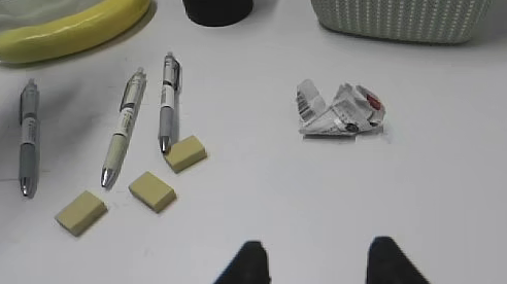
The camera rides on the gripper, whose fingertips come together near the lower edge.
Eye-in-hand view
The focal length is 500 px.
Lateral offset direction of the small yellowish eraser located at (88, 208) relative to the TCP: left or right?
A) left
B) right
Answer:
A)
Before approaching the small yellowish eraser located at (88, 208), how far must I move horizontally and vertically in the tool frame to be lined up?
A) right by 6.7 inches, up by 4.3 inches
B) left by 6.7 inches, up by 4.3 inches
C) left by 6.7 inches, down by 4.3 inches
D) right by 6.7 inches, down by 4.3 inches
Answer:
C)
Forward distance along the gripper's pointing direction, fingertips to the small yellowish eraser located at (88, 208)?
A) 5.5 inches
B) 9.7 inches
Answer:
B)
